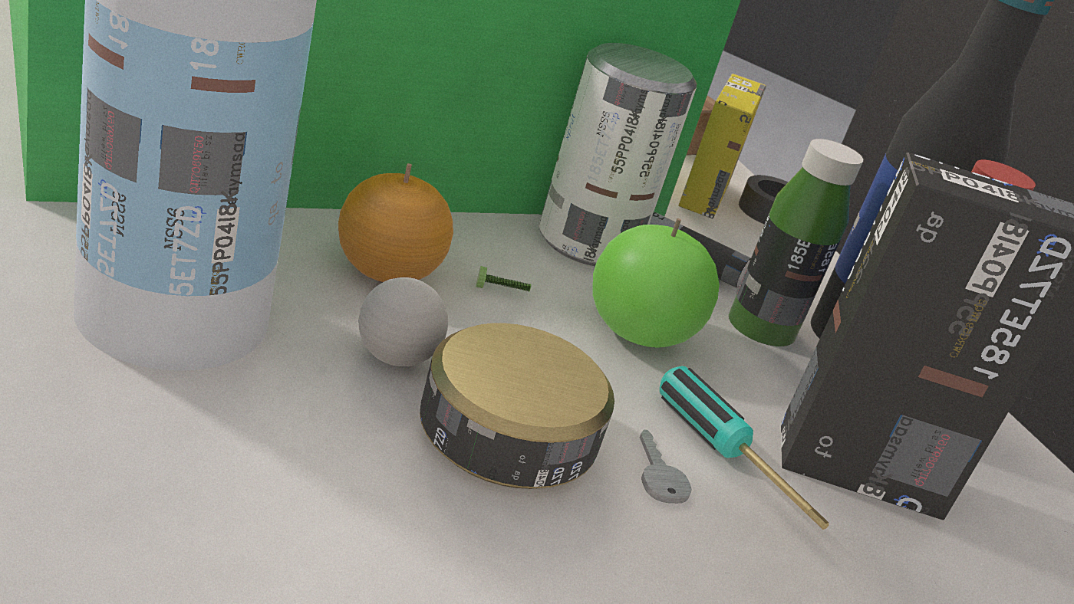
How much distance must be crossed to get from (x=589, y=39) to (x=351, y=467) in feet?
1.032

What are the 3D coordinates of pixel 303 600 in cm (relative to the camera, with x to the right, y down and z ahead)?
(-8.4, 10.8, 39.3)

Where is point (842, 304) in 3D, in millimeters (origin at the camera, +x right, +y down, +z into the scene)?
(146, 1, 517)

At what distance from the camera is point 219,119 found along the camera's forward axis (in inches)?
16.71

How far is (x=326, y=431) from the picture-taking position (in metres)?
0.474

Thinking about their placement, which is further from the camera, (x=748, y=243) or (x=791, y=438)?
(x=748, y=243)

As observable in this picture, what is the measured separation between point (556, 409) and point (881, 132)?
0.851 meters

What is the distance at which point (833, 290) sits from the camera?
0.649 meters

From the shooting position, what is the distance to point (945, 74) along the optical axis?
589 mm

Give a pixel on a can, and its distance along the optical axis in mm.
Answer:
(615, 148), 622 mm

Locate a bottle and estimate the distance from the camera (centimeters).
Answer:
(796, 246), 60.4 centimeters

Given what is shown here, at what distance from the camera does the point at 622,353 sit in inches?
23.18

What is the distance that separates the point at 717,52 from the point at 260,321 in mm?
348

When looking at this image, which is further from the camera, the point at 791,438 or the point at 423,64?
the point at 423,64

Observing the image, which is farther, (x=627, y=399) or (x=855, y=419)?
(x=627, y=399)

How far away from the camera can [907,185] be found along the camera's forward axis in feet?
1.545

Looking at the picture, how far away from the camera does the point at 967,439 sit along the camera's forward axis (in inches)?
20.01

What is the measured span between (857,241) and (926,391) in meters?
0.151

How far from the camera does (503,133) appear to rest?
0.661m
